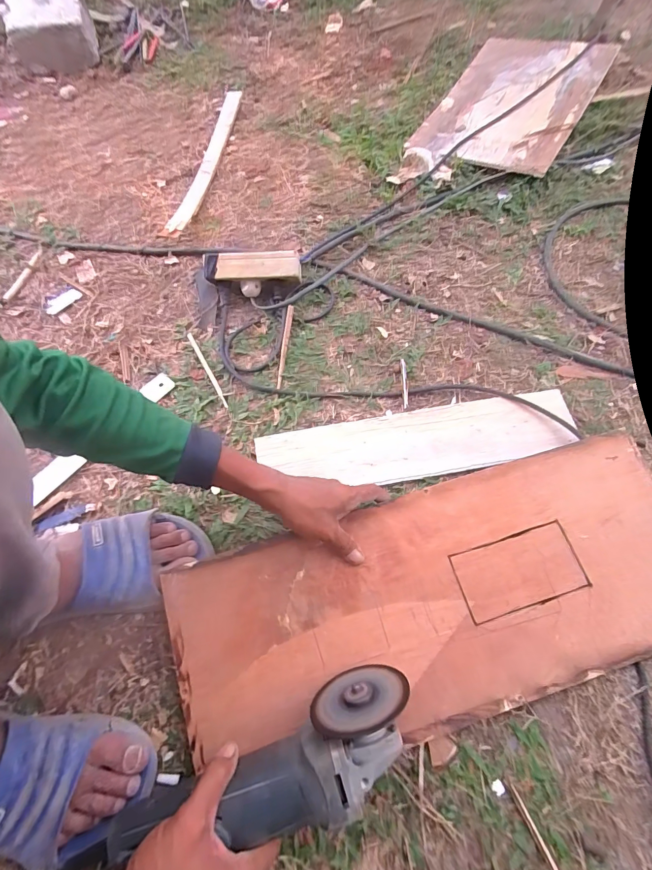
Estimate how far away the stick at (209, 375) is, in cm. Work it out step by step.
Edge pixels: (188, 333), (228, 408)
Actual size ≈ 13.9 cm
Size in pixels = √((228 - 188)² + (408 - 333)²) = 85 px
Focal length ≈ 380 px
Depth = focal length · actual size / size in pixels = 380 · 13.9 / 85 = 62.1 cm
